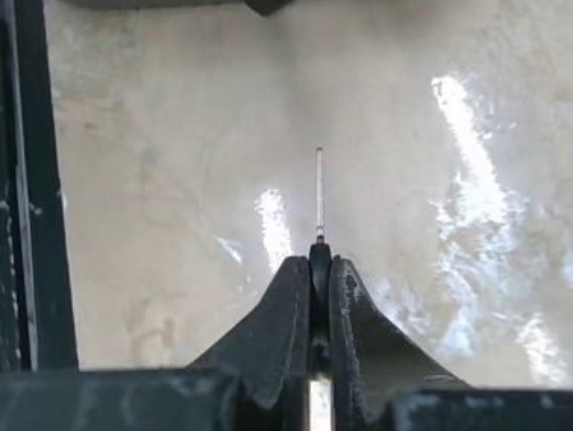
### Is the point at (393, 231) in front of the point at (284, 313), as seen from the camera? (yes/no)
No.

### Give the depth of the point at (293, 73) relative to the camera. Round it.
~40 cm.

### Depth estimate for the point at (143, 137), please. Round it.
~43 cm.

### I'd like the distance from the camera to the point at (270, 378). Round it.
~8 cm.

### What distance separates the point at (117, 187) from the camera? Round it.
~43 cm.

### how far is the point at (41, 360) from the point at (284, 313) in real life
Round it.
~36 cm.

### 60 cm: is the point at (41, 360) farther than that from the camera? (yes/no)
No.

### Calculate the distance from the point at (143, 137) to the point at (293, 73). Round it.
~12 cm.

